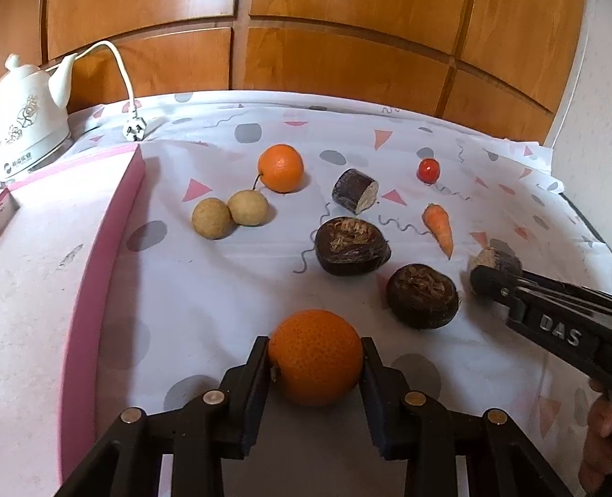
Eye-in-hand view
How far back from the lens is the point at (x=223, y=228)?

About 7.0 inches from the camera.

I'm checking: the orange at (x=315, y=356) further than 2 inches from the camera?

Yes.

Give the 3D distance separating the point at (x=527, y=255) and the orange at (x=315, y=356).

roughly 10.7 inches

